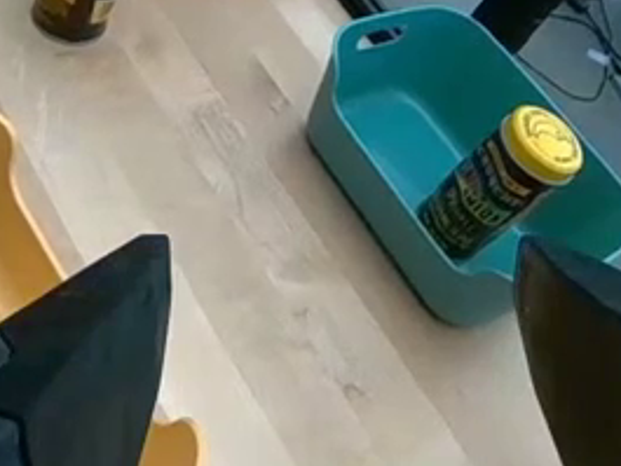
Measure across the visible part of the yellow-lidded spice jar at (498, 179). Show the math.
True size ~ 4.5 cm
Edges: (473, 153), (527, 209)
Size in pixels = sqrt((527 - 473)**2 + (209 - 153)**2) = 78 px
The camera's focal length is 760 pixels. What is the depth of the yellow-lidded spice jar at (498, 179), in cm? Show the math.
Depth = focal length * true size / size in pixels = 760 * 4.5 / 78 = 43.8 cm
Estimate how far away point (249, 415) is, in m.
0.381
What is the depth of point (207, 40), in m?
0.542
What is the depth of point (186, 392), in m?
0.376
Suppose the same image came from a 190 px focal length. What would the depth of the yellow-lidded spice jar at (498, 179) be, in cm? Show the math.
Depth = focal length * true size / size in pixels = 190 * 4.5 / 78 = 11.0 cm
